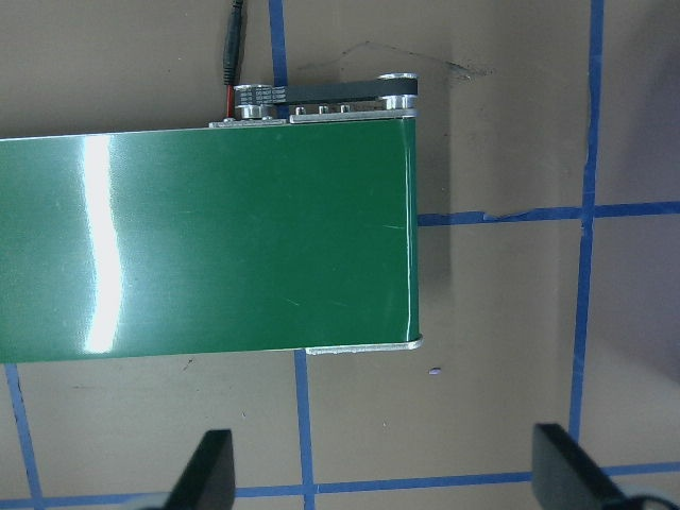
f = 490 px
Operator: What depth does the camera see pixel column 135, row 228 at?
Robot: 32 cm
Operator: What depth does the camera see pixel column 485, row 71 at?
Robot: 37 cm
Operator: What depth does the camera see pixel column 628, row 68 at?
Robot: 37 cm
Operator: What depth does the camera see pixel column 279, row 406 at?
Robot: 42 cm
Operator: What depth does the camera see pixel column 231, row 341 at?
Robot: 33 cm
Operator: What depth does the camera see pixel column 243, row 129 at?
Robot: 31 cm
